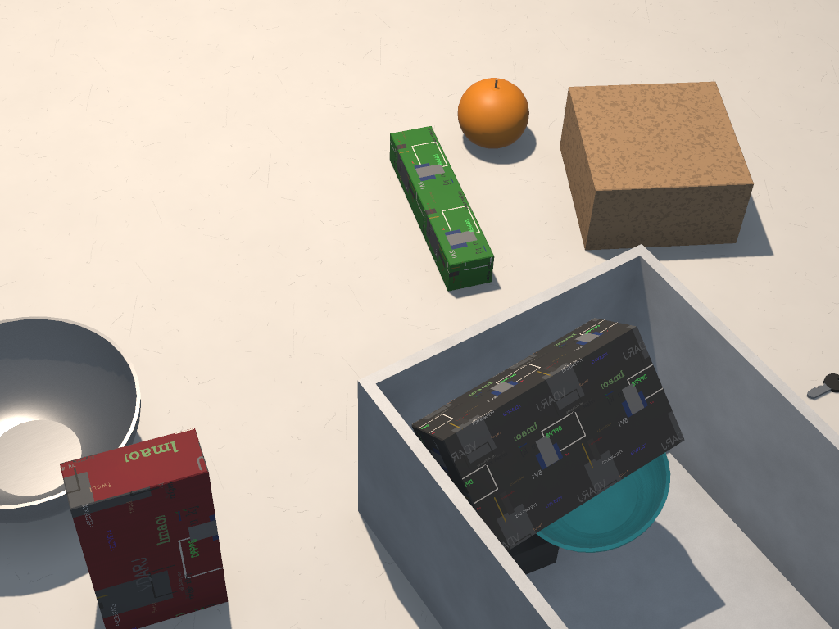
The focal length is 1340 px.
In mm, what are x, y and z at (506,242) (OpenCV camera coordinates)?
(84, -69, 1284)

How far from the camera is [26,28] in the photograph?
1476 mm

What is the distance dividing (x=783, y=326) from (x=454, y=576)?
0.452 m

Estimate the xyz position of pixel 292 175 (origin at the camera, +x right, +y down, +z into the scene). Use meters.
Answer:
(-0.127, -0.138, 1.335)

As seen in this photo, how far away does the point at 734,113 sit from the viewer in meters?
1.421

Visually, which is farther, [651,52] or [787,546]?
[651,52]

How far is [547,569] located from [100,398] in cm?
39.5

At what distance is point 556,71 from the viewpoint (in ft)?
4.780

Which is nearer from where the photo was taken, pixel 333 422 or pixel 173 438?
pixel 173 438

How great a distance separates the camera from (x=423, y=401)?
100.4 cm

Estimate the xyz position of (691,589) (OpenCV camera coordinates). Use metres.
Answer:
(0.211, 0.213, 1.040)

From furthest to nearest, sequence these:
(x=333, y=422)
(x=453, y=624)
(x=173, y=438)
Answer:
(x=333, y=422) → (x=453, y=624) → (x=173, y=438)

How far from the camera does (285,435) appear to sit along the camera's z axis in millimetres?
1127

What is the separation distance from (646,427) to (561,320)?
0.406 ft

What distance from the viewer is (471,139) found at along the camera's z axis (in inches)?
53.14

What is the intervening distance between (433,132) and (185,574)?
54.6cm

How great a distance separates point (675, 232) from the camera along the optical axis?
1.272m

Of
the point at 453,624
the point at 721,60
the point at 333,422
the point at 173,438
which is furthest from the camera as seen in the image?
the point at 721,60

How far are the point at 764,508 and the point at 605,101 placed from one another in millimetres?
455

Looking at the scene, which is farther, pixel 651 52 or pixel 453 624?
pixel 651 52

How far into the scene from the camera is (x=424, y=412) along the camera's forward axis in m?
1.015

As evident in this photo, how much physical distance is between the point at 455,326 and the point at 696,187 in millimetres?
256

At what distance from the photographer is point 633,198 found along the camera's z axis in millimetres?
1233
